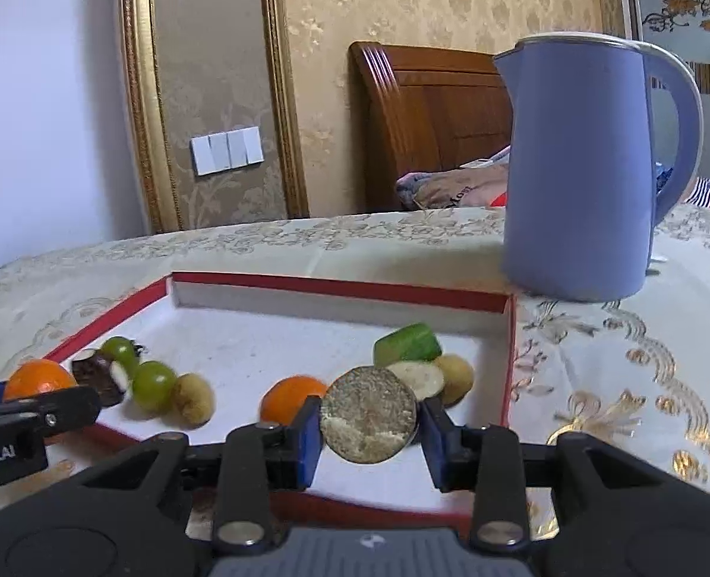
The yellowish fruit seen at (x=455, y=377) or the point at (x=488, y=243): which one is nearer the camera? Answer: the yellowish fruit seen at (x=455, y=377)
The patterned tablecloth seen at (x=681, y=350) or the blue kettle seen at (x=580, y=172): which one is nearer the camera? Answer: the patterned tablecloth
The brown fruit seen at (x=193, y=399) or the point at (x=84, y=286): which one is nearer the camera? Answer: the brown fruit seen at (x=193, y=399)
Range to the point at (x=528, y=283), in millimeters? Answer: about 380 mm
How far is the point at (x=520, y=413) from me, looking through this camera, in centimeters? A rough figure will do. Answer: about 24 cm
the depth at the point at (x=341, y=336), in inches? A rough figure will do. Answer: about 13 in
